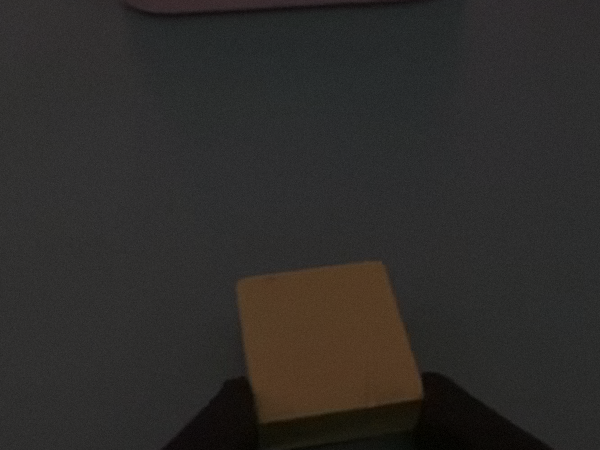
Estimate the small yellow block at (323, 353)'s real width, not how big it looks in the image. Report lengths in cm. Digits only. 3
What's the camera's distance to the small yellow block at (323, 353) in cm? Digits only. 10
